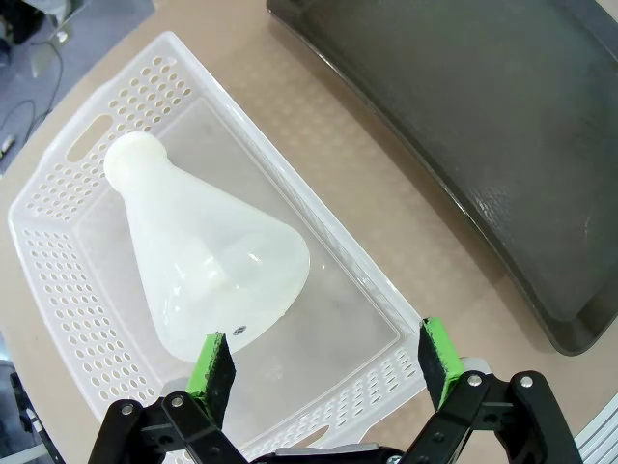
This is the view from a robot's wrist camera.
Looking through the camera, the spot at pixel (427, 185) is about twenty-four centimetres away.
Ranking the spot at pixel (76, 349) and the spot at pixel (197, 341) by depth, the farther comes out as the spot at pixel (76, 349).
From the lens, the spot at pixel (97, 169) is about twenty-six centimetres away.
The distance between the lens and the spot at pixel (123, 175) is twenty-two centimetres.
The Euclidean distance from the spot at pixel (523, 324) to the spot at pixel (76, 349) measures thirty-three centimetres.
